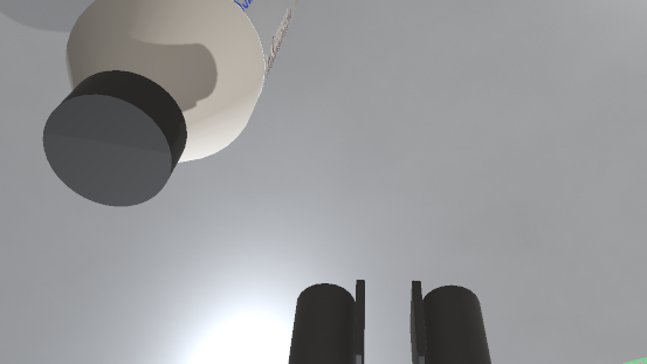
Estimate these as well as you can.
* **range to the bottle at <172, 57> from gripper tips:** 8.9 centimeters.
